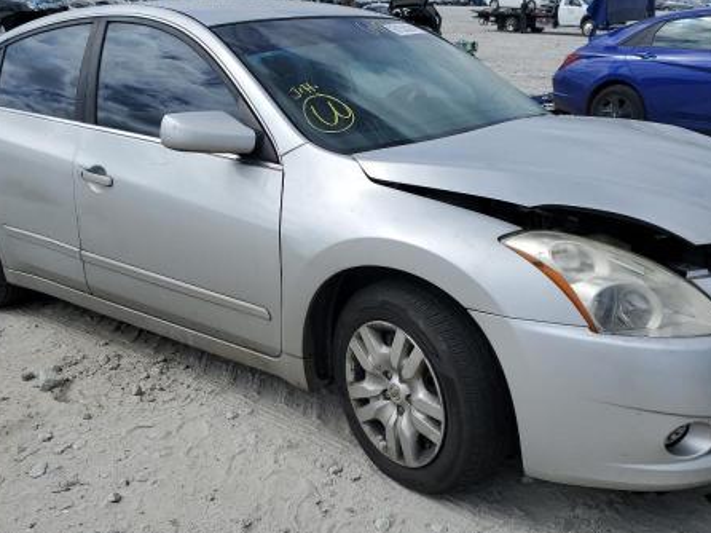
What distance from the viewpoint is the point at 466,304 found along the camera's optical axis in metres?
2.69

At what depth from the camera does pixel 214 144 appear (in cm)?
319

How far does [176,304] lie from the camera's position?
3.65m

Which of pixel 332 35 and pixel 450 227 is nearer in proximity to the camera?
pixel 450 227

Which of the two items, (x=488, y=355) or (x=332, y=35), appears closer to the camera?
(x=488, y=355)

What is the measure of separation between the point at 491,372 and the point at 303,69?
4.77 feet

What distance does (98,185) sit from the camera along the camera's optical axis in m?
3.81

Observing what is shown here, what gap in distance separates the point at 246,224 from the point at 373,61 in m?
0.96

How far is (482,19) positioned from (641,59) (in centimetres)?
3168

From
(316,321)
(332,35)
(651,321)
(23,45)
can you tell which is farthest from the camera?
(23,45)

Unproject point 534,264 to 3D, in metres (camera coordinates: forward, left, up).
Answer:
(2.62, -0.51, 0.01)

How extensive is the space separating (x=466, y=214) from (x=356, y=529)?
3.41 feet

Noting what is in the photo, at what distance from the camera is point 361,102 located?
3.47 metres

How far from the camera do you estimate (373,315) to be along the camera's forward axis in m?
2.97

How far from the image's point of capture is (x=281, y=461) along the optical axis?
3.32 metres

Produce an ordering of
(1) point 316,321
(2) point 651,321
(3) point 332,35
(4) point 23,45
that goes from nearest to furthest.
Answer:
(2) point 651,321 < (1) point 316,321 < (3) point 332,35 < (4) point 23,45

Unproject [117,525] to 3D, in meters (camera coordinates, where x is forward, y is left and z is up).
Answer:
(2.97, 0.76, -0.83)

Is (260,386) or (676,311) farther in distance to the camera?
(260,386)

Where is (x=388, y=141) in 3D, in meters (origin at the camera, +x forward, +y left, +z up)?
(3.30, -0.12, 0.44)

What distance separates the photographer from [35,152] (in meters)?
4.14

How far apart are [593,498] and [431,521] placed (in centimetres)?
55

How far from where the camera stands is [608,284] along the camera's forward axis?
2.56 m

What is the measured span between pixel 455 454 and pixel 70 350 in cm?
231
